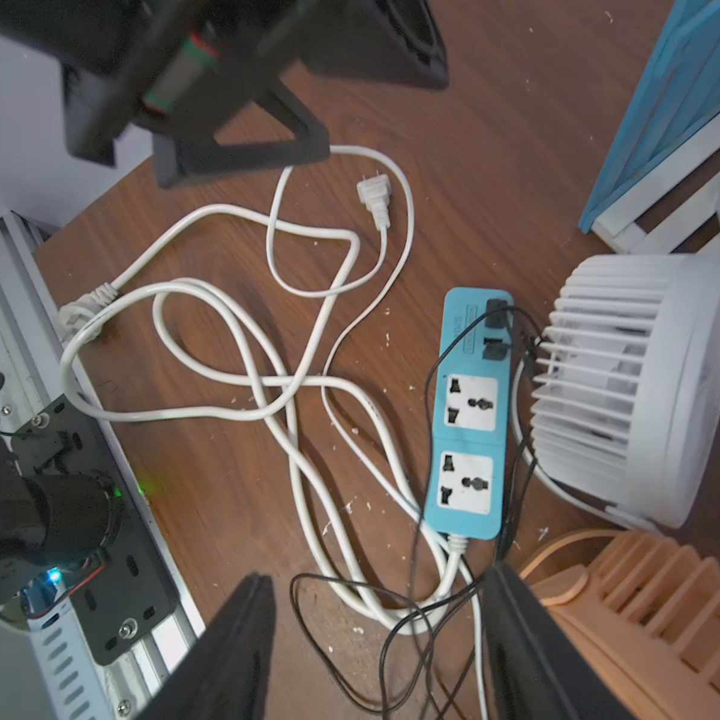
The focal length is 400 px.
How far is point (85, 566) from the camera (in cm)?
31.1
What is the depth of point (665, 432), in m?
0.162
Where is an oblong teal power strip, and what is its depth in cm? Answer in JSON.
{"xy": [468, 440], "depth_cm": 26.4}
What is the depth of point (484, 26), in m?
0.362
